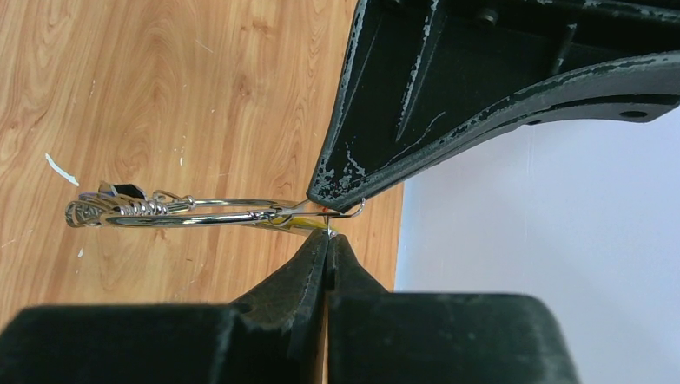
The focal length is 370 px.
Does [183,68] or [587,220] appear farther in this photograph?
[587,220]

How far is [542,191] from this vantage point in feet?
2.136

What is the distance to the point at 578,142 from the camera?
2.072 feet

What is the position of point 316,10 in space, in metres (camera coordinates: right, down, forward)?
(-0.035, -0.275, 0.564)

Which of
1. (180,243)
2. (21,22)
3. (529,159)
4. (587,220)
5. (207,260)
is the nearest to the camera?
(21,22)

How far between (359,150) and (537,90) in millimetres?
56

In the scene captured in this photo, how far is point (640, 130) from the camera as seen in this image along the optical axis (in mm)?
584

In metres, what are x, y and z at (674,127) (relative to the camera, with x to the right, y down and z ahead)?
(0.512, -0.098, 0.560)

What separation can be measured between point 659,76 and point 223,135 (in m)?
0.404

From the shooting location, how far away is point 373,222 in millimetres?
695

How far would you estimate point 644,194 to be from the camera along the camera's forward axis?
22.30 inches

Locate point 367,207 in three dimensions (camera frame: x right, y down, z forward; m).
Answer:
(0.051, 0.029, 0.676)

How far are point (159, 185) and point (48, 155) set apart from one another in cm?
9.4

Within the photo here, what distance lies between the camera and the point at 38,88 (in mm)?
296

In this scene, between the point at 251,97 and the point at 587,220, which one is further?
the point at 587,220

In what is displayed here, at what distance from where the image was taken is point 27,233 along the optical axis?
11.44 inches

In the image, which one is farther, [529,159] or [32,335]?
[529,159]

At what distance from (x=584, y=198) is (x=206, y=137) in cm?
59.5

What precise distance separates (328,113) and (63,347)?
0.570 m

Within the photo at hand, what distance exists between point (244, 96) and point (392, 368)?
0.462 m

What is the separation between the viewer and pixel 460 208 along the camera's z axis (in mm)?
730

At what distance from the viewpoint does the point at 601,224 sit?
592 millimetres

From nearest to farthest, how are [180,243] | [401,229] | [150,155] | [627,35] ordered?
[627,35], [150,155], [180,243], [401,229]
